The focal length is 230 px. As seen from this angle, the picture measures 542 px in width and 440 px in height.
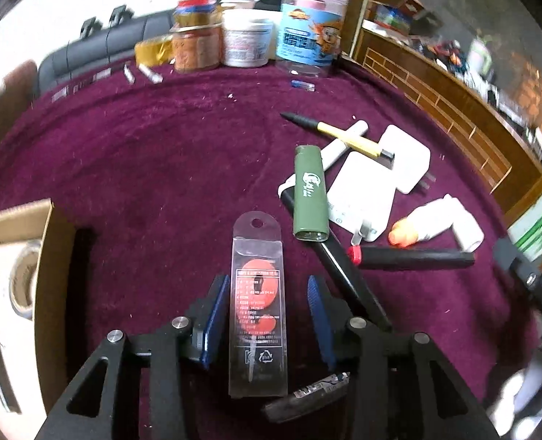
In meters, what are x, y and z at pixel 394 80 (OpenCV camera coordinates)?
(0.587, -0.659, 0.789)

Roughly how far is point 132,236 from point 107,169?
8.4cm

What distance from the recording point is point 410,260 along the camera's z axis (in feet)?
0.44

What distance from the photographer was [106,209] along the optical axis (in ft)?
0.45

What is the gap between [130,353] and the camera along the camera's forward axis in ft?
0.19

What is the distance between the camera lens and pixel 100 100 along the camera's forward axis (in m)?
0.23

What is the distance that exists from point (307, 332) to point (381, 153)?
0.15 m

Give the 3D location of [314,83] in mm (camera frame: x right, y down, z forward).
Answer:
(69, -211, 295)

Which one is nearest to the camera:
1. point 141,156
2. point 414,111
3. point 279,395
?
point 279,395

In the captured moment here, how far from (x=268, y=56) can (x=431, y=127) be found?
0.29m

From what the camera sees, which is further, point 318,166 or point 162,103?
point 162,103

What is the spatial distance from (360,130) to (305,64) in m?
0.17

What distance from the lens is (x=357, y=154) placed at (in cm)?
16.4

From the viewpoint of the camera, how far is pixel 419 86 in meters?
0.67

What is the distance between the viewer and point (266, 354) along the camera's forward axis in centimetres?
8.8

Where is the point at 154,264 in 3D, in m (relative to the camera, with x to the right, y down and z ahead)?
(-0.071, 0.027, 0.123)

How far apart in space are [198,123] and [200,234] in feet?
0.42

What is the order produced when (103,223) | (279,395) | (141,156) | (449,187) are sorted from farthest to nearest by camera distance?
(449,187), (141,156), (103,223), (279,395)

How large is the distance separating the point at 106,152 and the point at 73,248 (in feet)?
0.35

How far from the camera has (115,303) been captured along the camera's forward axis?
104 mm

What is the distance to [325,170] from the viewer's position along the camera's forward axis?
175mm

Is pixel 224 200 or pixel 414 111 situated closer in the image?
pixel 224 200
